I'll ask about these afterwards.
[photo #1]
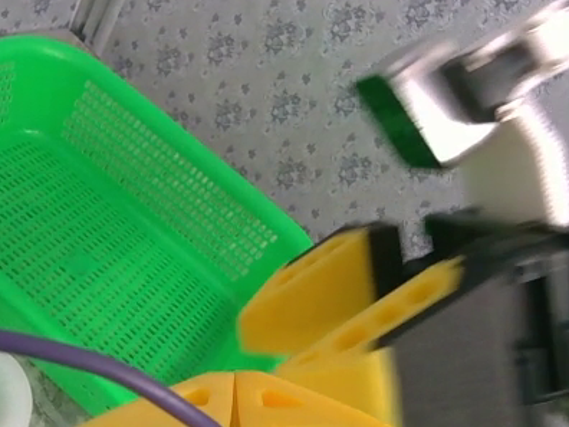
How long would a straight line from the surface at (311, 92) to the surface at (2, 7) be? approximately 38.9 cm
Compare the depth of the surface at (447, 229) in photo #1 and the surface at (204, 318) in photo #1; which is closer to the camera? the surface at (447, 229) in photo #1
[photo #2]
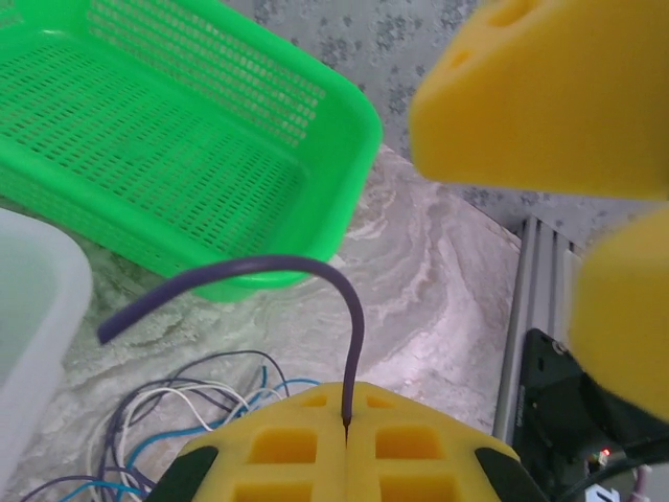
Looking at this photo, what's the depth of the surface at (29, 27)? approximately 38.2 cm
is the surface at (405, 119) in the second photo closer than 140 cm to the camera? yes
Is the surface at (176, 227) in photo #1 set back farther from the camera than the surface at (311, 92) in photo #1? no
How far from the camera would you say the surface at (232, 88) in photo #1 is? approximately 73.2 cm
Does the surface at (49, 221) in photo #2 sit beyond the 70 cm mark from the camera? no
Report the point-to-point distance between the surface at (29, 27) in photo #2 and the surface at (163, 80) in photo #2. approximately 12.0 cm
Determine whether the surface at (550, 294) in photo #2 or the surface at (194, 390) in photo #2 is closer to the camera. the surface at (194, 390) in photo #2
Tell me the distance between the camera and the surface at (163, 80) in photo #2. approximately 42.2 cm
